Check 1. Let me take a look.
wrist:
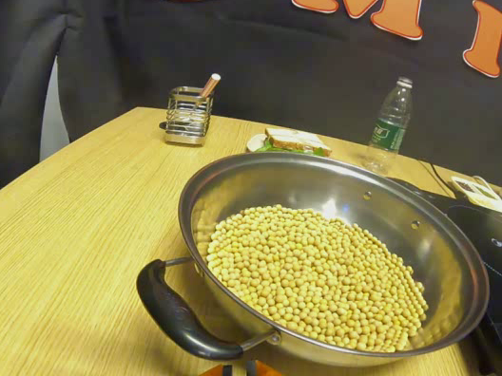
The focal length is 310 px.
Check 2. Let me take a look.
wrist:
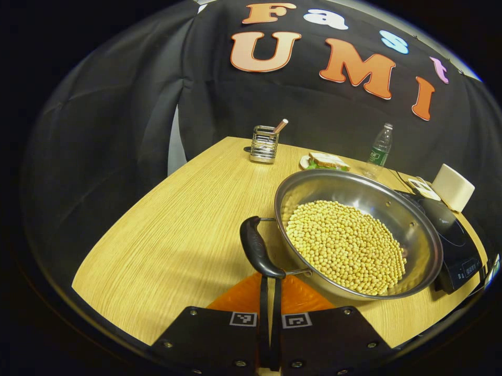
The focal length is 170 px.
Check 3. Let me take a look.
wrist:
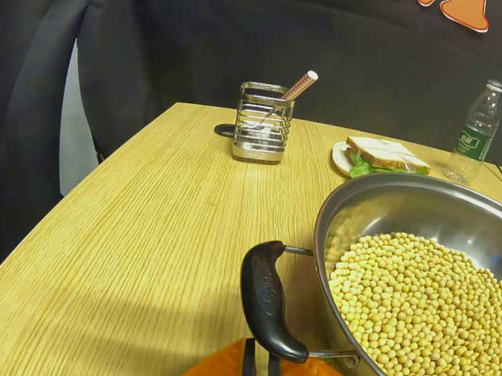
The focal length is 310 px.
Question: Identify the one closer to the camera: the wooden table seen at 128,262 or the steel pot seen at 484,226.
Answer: The wooden table is nearer the lens.

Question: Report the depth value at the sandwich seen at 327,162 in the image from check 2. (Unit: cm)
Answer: Estimated at 42.8 cm.

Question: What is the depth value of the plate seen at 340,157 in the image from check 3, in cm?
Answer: It's roughly 45.1 cm from the lens.

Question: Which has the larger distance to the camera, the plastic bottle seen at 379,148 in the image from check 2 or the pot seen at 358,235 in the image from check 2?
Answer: Farther: the plastic bottle

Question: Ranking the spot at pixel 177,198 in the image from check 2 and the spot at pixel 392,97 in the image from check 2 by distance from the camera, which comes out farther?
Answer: The spot at pixel 392,97 in the image from check 2 is further away.

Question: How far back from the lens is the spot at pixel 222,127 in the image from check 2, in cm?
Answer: 79.3 cm, roughly.

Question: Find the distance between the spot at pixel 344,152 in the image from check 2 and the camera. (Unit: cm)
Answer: 69.4 cm from the camera.

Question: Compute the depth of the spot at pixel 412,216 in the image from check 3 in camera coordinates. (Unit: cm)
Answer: Somewhere near 28.0 cm.

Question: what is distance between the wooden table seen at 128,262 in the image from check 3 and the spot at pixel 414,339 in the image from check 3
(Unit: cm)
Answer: Close to 22.3 cm.

